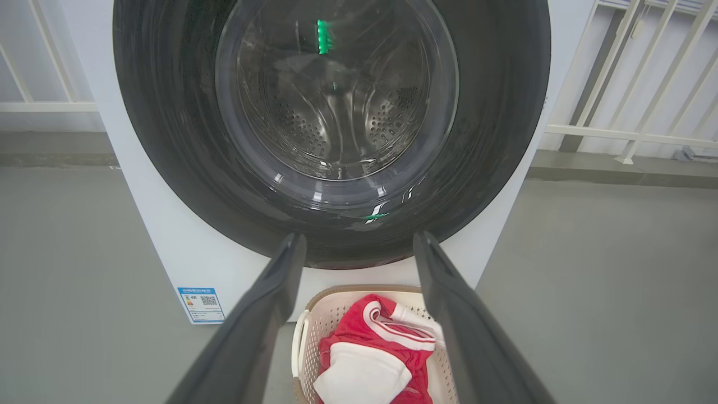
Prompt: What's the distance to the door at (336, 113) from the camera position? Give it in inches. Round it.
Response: Looks like 15 inches.

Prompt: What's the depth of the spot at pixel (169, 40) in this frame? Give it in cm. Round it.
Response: It's roughly 28 centimeters from the lens.

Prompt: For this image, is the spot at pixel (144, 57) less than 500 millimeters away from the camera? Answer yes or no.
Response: Yes

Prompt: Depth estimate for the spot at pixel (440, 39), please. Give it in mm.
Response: The camera is 308 millimeters from the spot at pixel (440, 39).

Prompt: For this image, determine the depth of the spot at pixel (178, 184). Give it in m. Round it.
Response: 0.35 meters from the camera.

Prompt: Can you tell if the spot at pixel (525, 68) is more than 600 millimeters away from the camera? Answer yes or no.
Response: No

